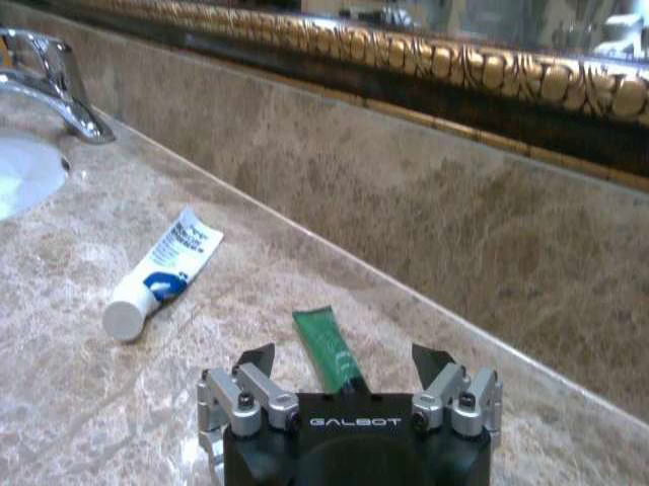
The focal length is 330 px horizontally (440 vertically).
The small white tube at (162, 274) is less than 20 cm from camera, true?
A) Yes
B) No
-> B
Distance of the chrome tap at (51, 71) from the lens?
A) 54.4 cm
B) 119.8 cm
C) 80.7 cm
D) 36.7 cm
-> A
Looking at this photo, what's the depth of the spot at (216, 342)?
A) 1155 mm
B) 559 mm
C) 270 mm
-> C
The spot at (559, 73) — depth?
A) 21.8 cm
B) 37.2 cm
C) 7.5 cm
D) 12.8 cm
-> A
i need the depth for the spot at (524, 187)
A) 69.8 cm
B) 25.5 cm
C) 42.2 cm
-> B
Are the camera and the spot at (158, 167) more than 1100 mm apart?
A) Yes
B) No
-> B
